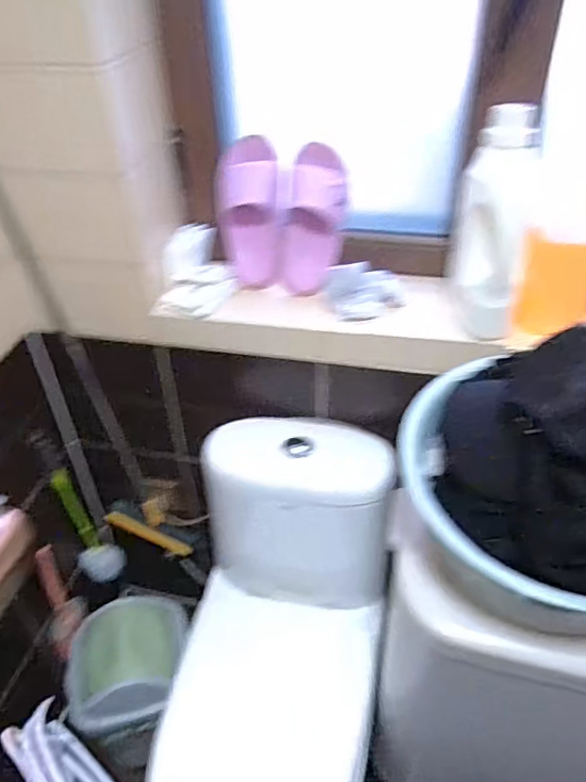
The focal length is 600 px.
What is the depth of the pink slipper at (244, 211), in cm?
106.4
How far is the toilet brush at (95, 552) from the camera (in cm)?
138.9
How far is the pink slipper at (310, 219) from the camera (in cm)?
104.4
